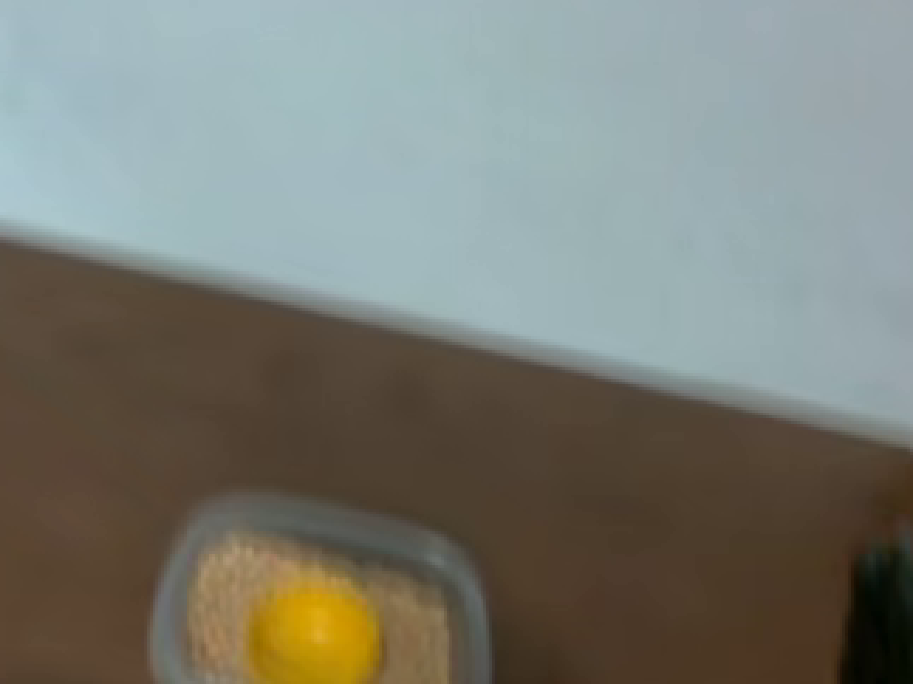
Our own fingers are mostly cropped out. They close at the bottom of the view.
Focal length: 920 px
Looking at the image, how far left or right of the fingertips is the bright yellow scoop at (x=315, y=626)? 0.024 metres to the left, more or less.
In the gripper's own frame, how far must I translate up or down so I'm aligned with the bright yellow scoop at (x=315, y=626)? It's 0.247 metres down.
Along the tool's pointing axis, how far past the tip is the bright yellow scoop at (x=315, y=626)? 0.280 metres forward.
